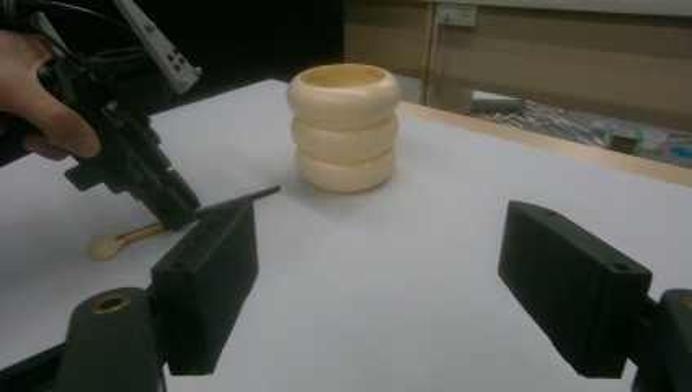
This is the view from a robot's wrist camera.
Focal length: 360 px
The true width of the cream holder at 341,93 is 10cm.
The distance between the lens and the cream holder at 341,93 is 29cm.
